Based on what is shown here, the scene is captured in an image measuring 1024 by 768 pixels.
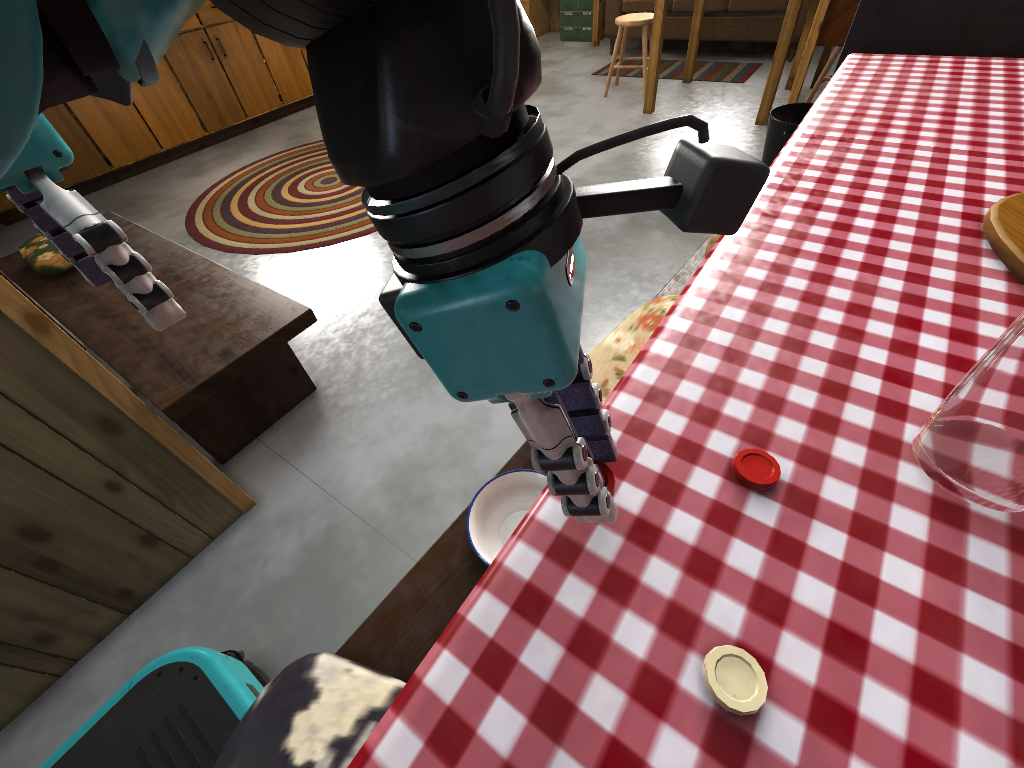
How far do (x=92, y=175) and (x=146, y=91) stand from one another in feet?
2.25

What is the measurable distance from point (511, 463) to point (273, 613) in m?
0.76

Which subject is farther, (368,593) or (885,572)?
(368,593)

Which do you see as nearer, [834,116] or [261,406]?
[834,116]

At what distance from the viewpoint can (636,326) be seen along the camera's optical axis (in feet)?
2.64

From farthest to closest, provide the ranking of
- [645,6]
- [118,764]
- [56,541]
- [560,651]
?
[645,6]
[56,541]
[118,764]
[560,651]

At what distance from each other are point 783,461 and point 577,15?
18.943 feet

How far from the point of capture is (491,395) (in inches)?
6.30

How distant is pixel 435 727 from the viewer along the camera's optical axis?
0.24 meters

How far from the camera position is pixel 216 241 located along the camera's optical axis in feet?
7.65

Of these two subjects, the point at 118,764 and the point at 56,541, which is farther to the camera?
the point at 56,541

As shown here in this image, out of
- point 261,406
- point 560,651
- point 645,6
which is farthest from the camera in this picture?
point 645,6

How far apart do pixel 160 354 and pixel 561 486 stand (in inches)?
44.61

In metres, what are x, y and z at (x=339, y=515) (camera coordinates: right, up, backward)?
(-0.464, -0.354, -1.174)

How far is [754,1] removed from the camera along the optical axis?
10.934 feet

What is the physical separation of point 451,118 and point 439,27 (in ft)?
0.06

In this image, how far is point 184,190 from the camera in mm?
2892

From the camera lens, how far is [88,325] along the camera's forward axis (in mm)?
1098

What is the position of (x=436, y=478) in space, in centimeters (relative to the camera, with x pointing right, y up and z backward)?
(-21.1, -26.4, -122.2)

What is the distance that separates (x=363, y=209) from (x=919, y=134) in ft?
7.69

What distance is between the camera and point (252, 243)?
7.467 ft

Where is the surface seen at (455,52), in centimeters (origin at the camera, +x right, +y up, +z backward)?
(-1.3, 7.8, -10.2)

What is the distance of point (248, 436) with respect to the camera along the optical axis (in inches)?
53.46
